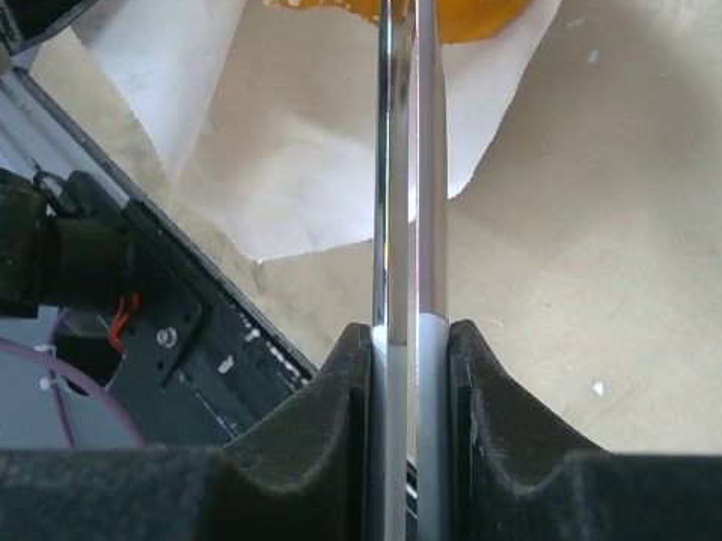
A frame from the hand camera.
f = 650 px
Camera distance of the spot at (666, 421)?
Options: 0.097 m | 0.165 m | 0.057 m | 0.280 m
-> 0.280 m
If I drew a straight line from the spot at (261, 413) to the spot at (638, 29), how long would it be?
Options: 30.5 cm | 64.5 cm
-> 30.5 cm
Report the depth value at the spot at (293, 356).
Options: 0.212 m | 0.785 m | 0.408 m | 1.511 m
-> 0.408 m
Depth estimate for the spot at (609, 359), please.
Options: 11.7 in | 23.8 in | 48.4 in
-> 11.7 in
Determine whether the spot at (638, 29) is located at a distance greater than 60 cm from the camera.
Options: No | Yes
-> No
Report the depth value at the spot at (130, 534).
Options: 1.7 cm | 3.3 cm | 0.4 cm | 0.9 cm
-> 3.3 cm
